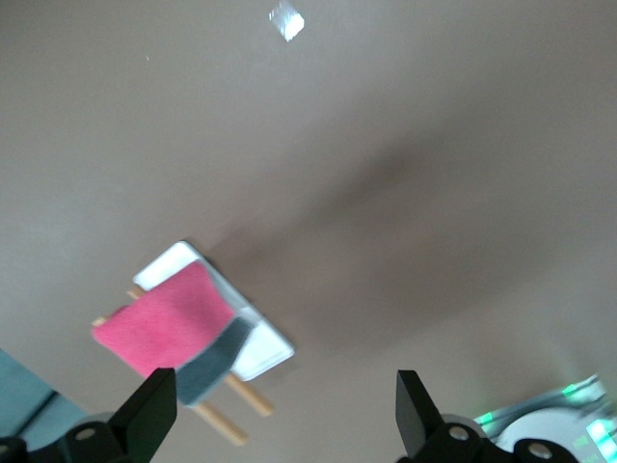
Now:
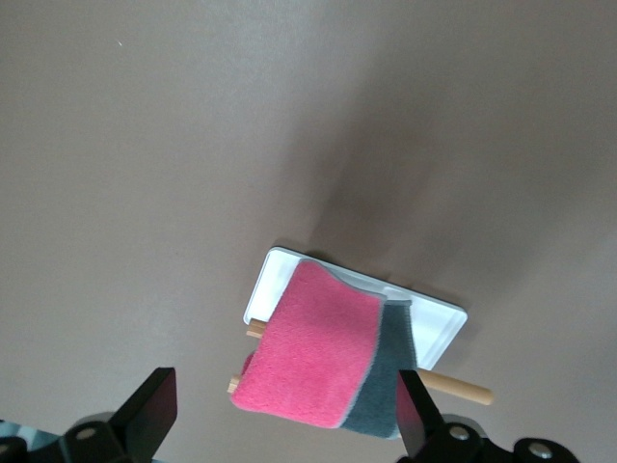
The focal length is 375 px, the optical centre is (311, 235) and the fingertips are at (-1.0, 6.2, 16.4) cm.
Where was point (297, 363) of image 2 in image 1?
[150, 328]
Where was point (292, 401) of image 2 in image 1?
[134, 351]
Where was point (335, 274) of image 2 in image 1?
[215, 282]
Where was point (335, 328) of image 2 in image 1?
[190, 318]
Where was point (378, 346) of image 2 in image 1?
[213, 344]
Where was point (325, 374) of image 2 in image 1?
[165, 344]
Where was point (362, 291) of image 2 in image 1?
[225, 303]
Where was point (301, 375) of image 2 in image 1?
[148, 337]
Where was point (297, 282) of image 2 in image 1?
[182, 274]
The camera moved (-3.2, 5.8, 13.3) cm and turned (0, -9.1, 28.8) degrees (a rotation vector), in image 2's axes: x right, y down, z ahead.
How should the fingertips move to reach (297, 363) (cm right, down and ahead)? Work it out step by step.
Same point in image 1: (150, 328)
Lens distortion: small, but the parallax is too slight for a reliable depth
Estimated depth ≈ 31.1 cm
Right of the camera = (x − centre x) × depth ÷ focal length = (297 − 311) × 31.1 ÷ 375 = -1.2 cm
Down from the camera = (y − centre y) × depth ÷ focal length = (363 − 235) × 31.1 ÷ 375 = 10.6 cm
From the fingertips = (right, down, depth) − fingertips = (-1.2, 10.6, 31.1) − (-1.0, 6.2, 16.4) = (-0.2, 4.4, 14.7) cm
Between the fingers? no
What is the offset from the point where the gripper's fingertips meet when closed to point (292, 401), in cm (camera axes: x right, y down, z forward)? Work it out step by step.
Same point in image 1: (134, 351)
Lens distortion: small, but the parallax is too slight for a reliable depth
Estimated depth ≈ 30.9 cm
Right of the camera = (x − centre x) × depth ÷ focal length = (292 − 311) × 30.9 ÷ 375 = -1.6 cm
Down from the camera = (y − centre y) × depth ÷ focal length = (401 − 235) × 30.9 ÷ 375 = 13.7 cm
From the fingertips = (right, down, depth) − fingertips = (-1.6, 13.7, 30.9) − (-1.0, 6.2, 16.4) = (-0.6, 7.5, 14.5) cm
Between the fingers? no
